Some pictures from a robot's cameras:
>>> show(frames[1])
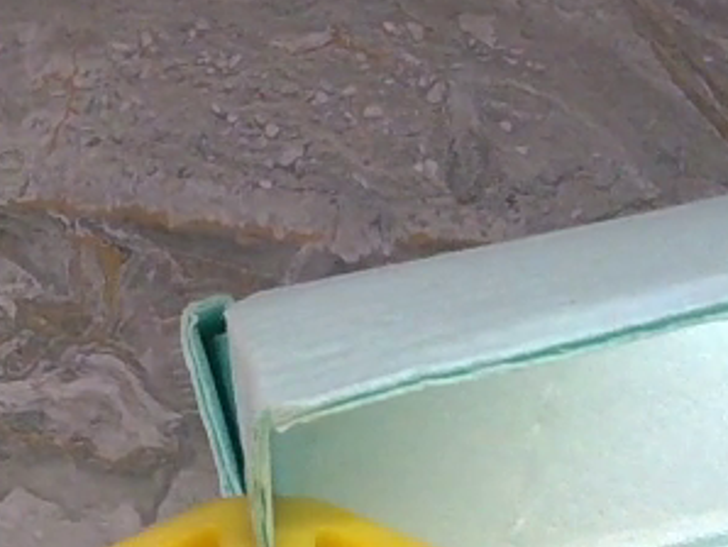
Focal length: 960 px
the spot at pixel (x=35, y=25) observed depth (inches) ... 8.7
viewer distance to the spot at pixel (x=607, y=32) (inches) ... 9.5
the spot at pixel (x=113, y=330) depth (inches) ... 8.2
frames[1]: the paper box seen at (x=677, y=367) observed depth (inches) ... 4.3
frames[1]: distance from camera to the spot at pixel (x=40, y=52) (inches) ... 8.7
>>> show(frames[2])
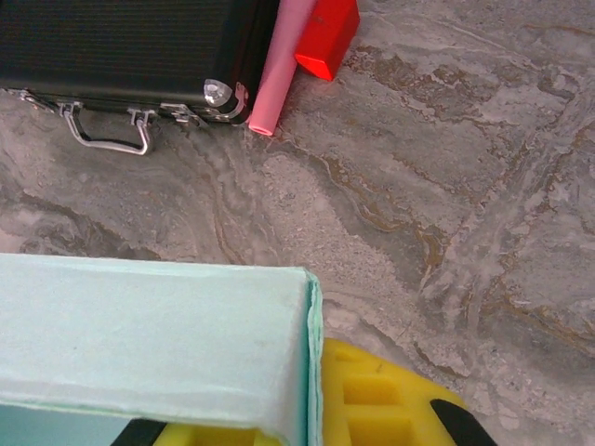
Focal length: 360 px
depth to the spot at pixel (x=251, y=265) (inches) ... 12.4
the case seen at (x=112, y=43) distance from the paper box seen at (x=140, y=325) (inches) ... 13.1
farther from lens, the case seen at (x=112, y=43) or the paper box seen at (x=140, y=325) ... case
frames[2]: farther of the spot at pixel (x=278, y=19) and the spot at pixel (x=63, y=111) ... spot at pixel (x=63, y=111)
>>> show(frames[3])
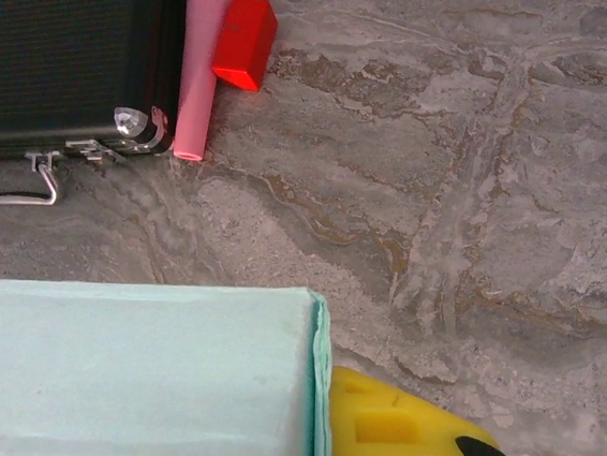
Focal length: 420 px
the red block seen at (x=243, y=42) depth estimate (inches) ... 12.1
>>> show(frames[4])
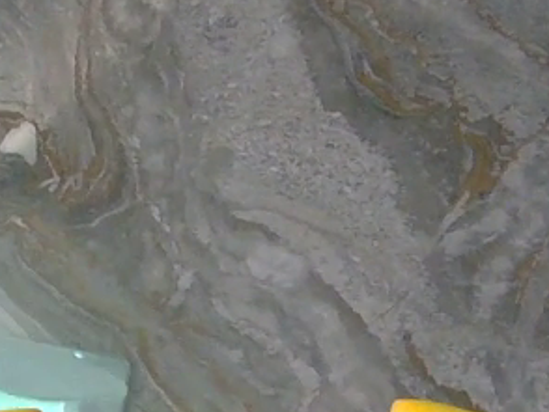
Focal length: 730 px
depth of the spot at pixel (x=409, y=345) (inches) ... 10.6
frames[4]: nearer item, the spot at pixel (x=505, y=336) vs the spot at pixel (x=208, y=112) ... spot at pixel (x=505, y=336)
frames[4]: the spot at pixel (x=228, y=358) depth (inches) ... 11.2
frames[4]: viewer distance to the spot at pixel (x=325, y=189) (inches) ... 11.4
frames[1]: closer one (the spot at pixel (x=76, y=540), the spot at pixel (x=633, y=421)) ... spot at pixel (x=633, y=421)
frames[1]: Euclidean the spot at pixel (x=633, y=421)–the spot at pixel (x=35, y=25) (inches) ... 6.9
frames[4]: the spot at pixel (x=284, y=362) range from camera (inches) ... 11.0
